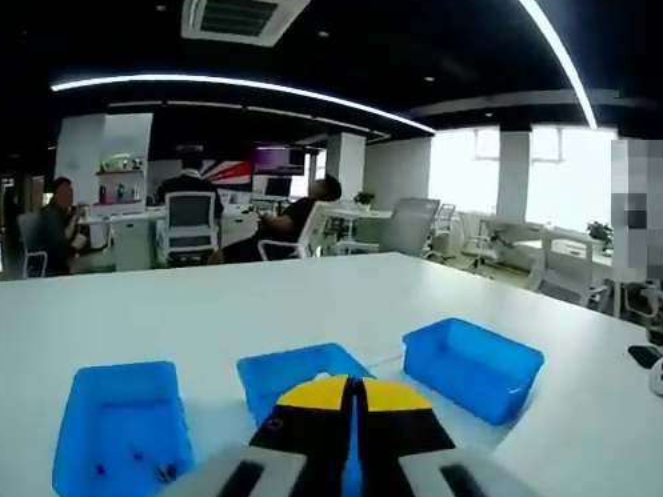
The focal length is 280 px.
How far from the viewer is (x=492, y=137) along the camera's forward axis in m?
3.801

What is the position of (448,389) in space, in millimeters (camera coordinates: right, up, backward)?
(140, -172, -289)

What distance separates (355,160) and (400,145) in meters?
0.945

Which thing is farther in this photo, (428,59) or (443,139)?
(443,139)

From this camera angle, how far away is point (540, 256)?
1.634 m

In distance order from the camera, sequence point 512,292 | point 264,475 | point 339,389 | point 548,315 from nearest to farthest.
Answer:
point 264,475 → point 339,389 → point 548,315 → point 512,292

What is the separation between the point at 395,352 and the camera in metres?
0.409

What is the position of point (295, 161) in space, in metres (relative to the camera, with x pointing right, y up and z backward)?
(-0.391, 0.926, -2.907)

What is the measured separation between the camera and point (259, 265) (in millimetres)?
892

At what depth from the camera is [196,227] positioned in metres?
2.090

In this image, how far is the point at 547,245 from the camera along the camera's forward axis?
159.7cm

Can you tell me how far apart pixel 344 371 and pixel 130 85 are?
446.6 centimetres

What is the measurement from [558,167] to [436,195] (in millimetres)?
2226

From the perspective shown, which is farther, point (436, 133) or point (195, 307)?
point (436, 133)

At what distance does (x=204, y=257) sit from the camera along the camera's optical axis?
2192 millimetres

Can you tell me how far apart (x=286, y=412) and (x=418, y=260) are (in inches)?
42.80

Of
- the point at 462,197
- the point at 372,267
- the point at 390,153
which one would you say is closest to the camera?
the point at 372,267

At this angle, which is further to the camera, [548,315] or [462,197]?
[462,197]

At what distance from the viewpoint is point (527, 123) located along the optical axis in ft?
10.616

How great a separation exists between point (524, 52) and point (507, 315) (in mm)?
2959

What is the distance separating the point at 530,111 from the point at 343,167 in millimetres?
3280

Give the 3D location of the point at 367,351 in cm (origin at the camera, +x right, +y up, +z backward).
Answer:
(5.5, -15.9, -41.3)

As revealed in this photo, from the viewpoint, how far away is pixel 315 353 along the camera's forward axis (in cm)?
31.8
